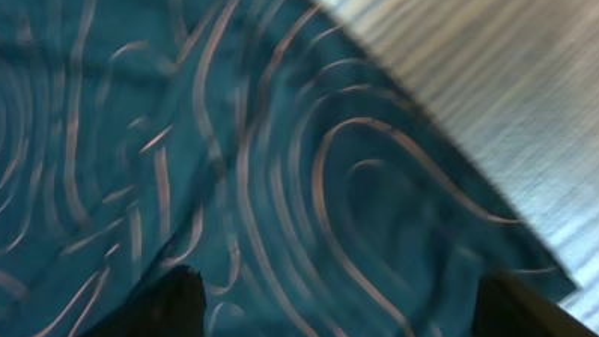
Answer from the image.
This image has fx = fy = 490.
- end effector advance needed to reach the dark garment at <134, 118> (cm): 11.9
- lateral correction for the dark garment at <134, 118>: left
